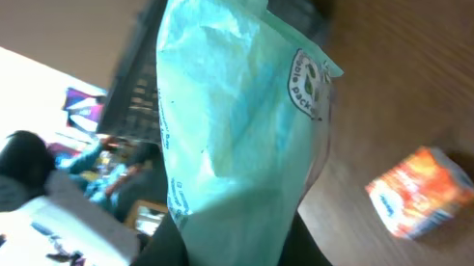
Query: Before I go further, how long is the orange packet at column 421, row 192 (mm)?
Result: about 79 mm
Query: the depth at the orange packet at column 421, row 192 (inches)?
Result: about 10.5 in
